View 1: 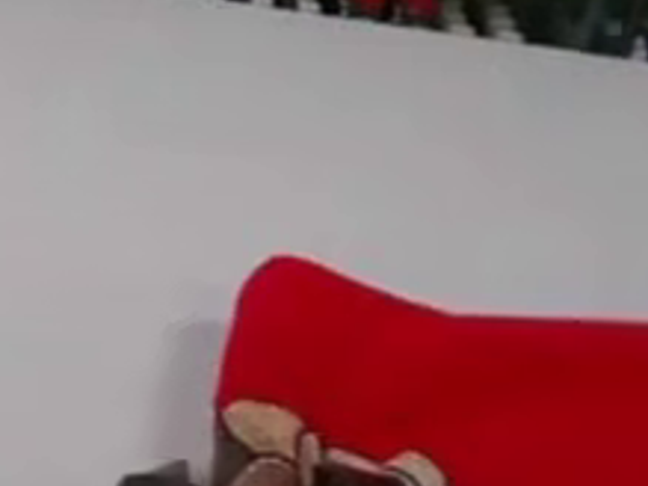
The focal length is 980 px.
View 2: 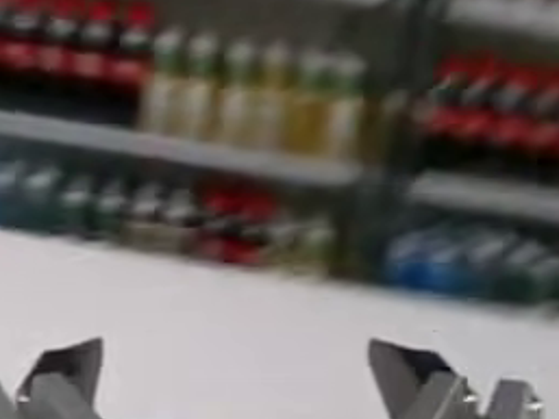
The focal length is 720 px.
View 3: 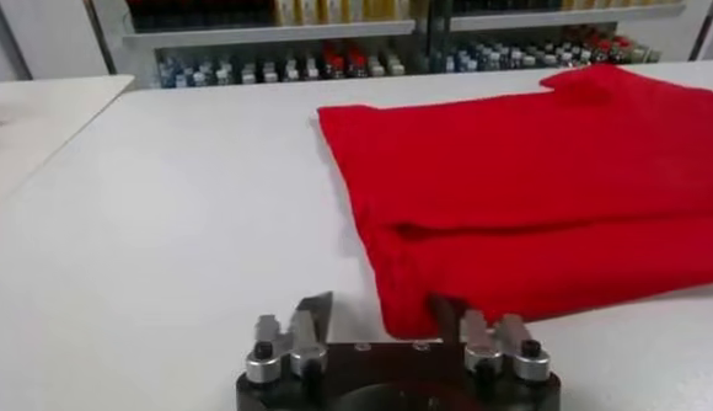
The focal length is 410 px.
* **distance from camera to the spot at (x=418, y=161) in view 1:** 43.9 cm
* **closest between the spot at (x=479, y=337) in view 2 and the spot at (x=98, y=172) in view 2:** the spot at (x=479, y=337) in view 2
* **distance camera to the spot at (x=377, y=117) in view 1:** 47.2 cm
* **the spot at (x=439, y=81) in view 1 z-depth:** 52.2 cm
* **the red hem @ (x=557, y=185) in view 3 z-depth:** 33.7 cm
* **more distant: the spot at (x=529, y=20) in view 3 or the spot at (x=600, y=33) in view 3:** the spot at (x=600, y=33) in view 3
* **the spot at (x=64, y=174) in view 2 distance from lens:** 153.4 cm
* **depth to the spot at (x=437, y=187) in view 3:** 33.8 cm
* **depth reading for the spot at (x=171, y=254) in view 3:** 28.0 cm
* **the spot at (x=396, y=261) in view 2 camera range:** 152.0 cm
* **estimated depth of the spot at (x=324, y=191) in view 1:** 39.9 cm
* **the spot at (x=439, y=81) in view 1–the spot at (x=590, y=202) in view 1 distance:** 12.3 cm
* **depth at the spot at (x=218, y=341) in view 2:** 51.7 cm
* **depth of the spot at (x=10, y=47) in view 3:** 169.5 cm
